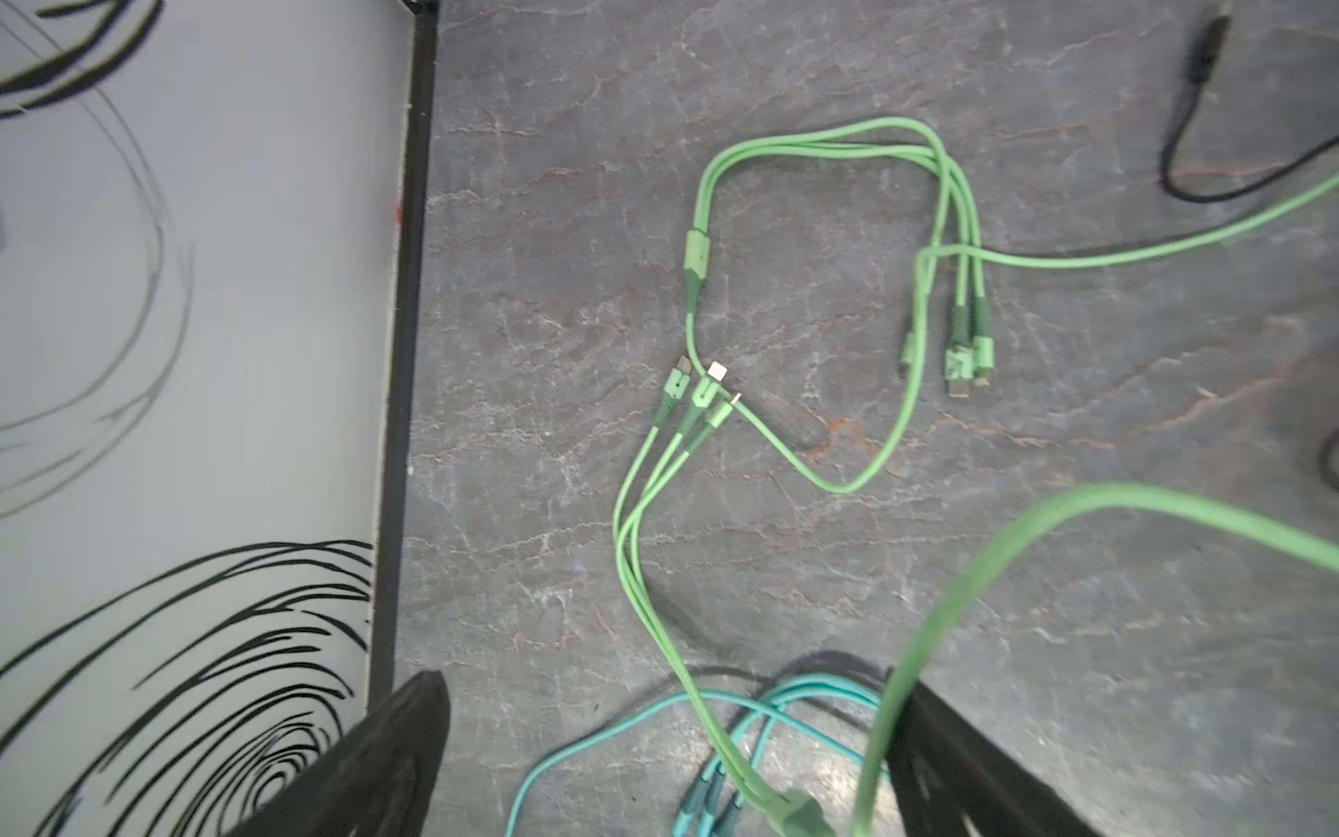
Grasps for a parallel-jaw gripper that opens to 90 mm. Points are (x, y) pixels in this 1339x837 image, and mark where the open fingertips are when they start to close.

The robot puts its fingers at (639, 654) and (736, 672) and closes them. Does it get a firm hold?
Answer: No

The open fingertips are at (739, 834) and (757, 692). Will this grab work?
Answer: Yes

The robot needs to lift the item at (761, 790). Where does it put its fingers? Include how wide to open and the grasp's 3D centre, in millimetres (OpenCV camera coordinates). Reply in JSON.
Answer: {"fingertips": [[734, 832], [762, 692]], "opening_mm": 58, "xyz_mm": [36, 137, 203]}

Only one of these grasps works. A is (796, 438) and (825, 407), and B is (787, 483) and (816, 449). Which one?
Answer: B

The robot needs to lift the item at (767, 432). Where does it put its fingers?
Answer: [[776, 470], [803, 438]]

